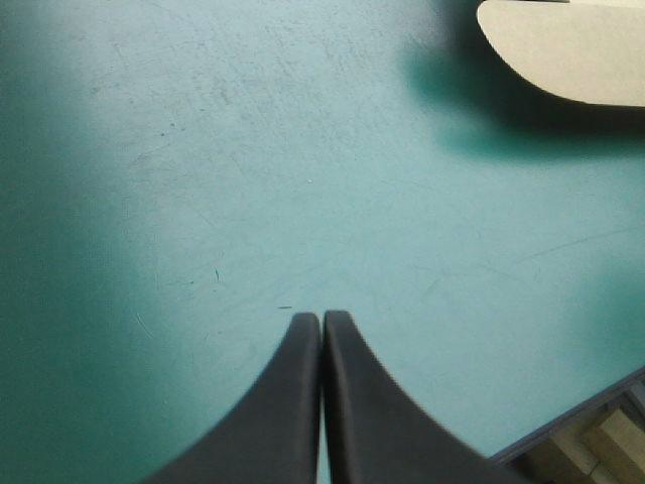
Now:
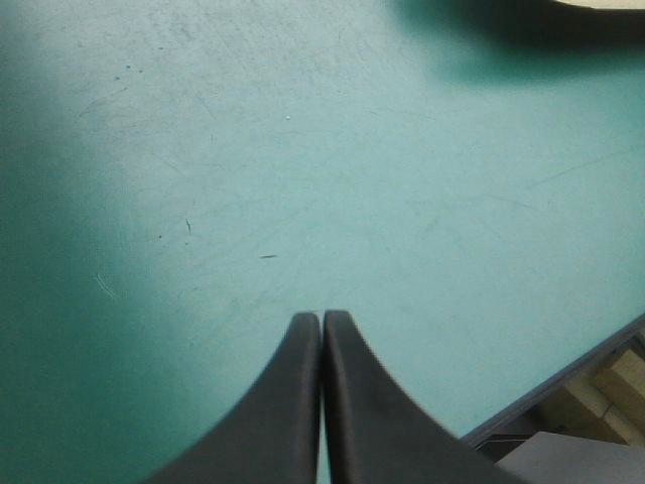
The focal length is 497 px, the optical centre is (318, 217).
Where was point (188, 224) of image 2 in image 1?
[217, 272]
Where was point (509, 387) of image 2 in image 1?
[488, 443]
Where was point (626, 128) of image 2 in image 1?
[610, 212]
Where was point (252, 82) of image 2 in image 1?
[280, 146]
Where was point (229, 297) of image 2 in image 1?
[248, 342]
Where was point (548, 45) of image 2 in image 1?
[545, 130]
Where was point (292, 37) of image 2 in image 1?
[318, 107]
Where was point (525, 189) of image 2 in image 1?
[515, 262]
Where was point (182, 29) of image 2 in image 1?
[222, 93]
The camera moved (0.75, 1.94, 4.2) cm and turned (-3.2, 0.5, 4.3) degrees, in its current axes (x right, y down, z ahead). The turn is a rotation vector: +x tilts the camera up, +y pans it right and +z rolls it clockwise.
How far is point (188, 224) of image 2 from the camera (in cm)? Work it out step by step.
Match in image 1: (217, 272)
Lens distortion: small
With the camera's turn undone = (217, 272) rotated by (3.2, -0.5, -4.3) degrees = (216, 252)
Shift in x = 216 - 188 = 28 px
Pixels from centre = 216 - 318 = -102 px
Depth = (focal length · move right - pixels from centre · move ahead) / shift = (497 · 0.75 - (-102) · 4.2) / 28 = (372.75 - (-428.4)) / 28 = 801.15 / 28 = 28.6 cm
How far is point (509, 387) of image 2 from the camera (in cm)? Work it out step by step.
Match in image 1: (488, 443)
Lens distortion: small
With the camera's turn undone = (488, 443) rotated by (3.2, -0.5, -4.3) degrees = (494, 397)
Shift in x = 494 - 509 = -15 px
Pixels from centre = 494 - 318 = 176 px
Depth = (focal length · move right - pixels from centre · move ahead) / shift = (497 · 0.75 - 176 · 4.2) / (-15) = (372.75 - 739.2) / (-15) = -366.45 / (-15) = 24.4 cm
